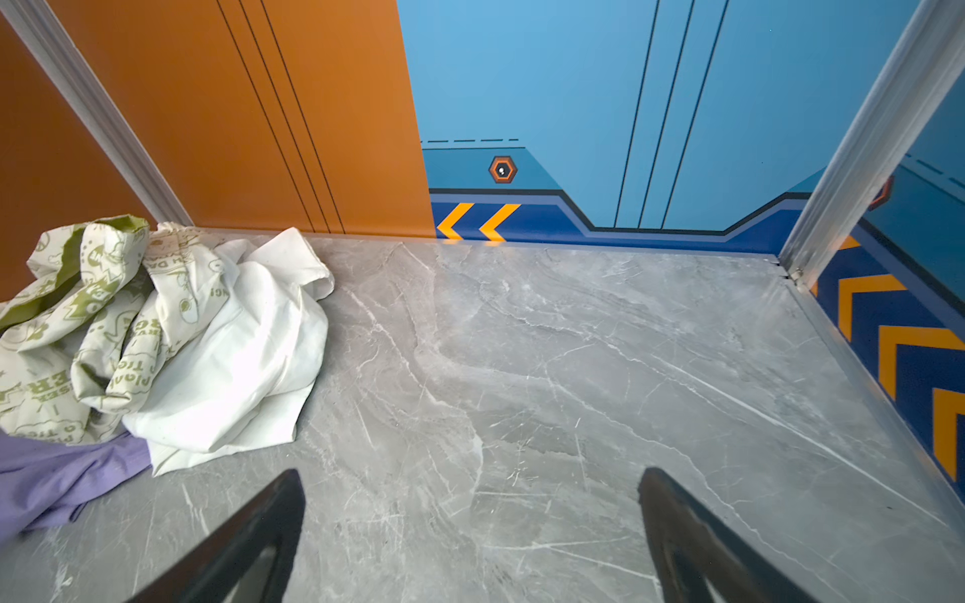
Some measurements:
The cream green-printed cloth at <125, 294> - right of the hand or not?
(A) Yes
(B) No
B

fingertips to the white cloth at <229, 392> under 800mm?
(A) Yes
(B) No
A

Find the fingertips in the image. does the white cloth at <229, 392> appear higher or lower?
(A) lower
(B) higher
B

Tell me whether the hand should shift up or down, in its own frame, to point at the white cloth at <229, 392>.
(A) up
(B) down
B

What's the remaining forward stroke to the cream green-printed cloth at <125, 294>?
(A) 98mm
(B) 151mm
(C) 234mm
C

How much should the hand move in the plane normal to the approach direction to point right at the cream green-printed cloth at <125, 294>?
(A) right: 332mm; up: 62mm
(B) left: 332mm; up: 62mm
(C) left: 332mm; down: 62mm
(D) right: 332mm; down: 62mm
C

